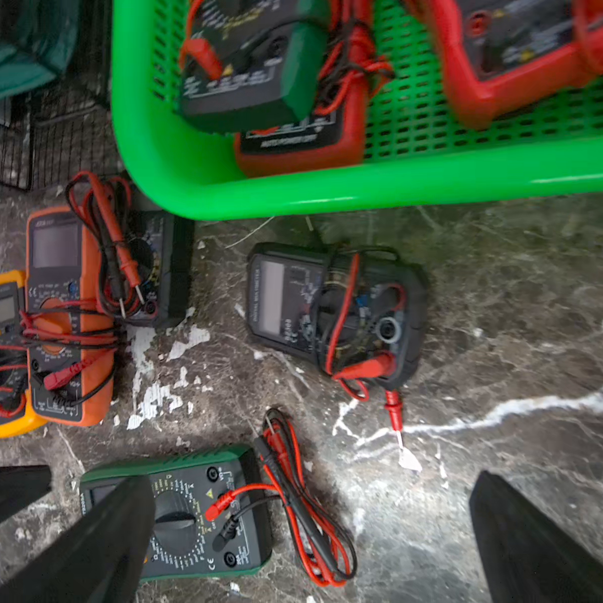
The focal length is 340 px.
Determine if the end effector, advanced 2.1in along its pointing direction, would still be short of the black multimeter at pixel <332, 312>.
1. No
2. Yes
2
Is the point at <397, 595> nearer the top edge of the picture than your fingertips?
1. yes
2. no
2
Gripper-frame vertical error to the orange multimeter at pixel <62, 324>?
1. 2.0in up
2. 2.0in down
2
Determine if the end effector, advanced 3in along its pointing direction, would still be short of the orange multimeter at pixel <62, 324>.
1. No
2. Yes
2
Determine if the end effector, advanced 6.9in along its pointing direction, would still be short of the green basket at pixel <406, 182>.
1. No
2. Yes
1
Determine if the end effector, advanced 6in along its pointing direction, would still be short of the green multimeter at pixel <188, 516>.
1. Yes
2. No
2
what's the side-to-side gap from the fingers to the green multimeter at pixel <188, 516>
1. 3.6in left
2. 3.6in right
1
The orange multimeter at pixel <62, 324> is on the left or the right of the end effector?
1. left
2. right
1
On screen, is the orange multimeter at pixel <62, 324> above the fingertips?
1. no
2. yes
2
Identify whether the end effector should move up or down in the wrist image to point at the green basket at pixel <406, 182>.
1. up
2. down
1
